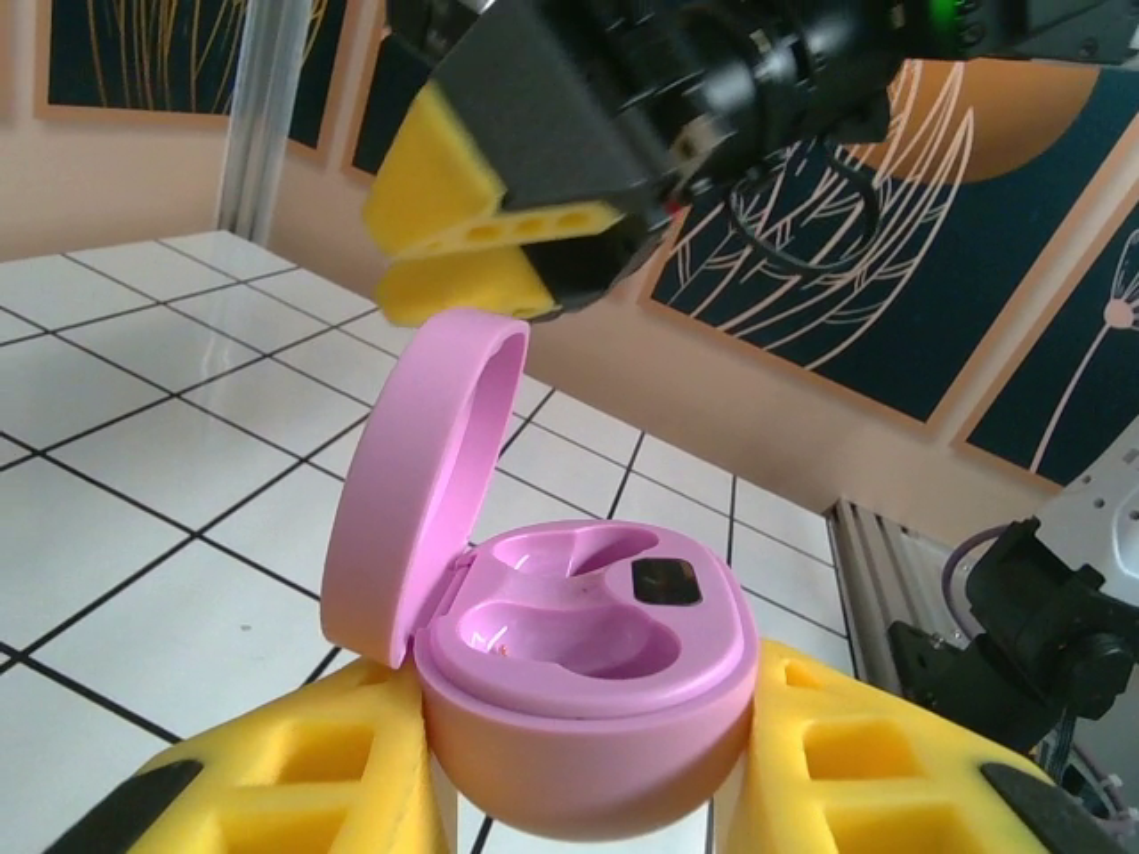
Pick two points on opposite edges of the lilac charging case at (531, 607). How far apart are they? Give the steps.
True span ~ 5.1 cm
Opposite edges: (372, 415), (696, 805)
Apparent span = sqrt((696 - 372)**2 + (805 - 415)**2) = 507 px
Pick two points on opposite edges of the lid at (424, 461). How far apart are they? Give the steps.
True span ~ 3.9 cm
Opposite edges: (354, 650), (480, 312)
Apparent span = sqrt((480 - 354)**2 + (650 - 312)**2) = 361 px
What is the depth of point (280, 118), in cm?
73.6
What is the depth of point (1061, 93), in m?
0.585
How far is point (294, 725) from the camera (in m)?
0.069
